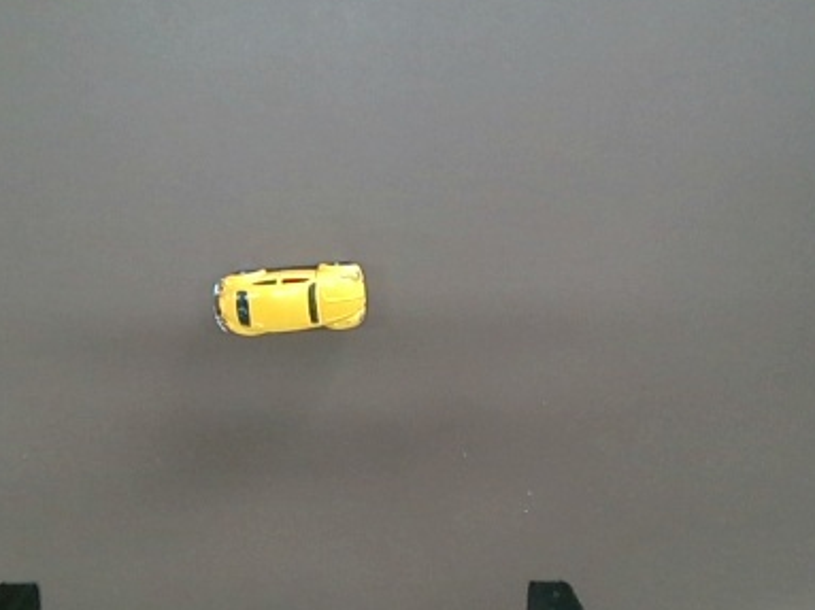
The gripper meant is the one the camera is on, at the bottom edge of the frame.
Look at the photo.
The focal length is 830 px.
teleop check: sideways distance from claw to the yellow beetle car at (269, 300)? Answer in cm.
3.9 centimeters to the left
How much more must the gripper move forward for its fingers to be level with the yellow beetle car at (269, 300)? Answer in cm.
42.0 centimeters
